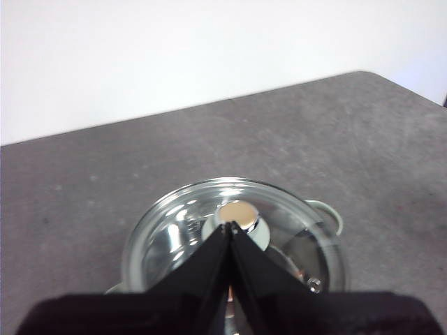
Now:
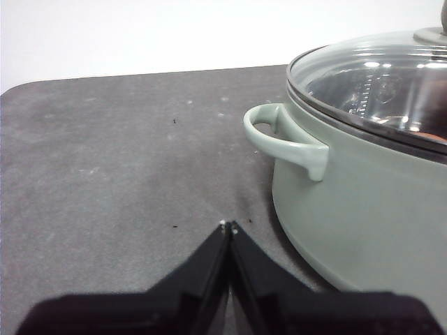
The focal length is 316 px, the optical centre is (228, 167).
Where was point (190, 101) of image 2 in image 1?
[58, 187]
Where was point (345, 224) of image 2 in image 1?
out of view
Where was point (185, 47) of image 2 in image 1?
[45, 116]
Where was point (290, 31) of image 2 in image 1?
[149, 89]
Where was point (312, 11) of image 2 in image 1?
[167, 71]
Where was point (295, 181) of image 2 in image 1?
out of view
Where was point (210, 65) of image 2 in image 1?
[76, 126]
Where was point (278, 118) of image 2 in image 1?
hidden
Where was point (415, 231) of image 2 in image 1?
out of view
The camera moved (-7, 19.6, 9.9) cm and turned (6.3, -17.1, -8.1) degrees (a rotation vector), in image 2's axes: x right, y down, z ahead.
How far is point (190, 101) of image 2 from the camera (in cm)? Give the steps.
Same point in image 1: (58, 187)
Lens distortion: small
Without the rotation = (58, 187) rotated by (-6.3, 17.1, 8.1) degrees = (161, 203)
Shift in y = 203 − 101 = 102 px
Pixels from centre = 203 − 167 = 36 px
Depth = (focal length × move down − pixels from centre × move ahead) ÷ shift = (316 × 19.6 − 36 × 9.9) ÷ 102 = (6193.6 − 356.4) ÷ 102 = 5837.2 ÷ 102 = 57.2 cm
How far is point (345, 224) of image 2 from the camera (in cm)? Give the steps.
Same point in image 1: out of view, so can't triangulate
Estimated depth ≈ 19.5 cm
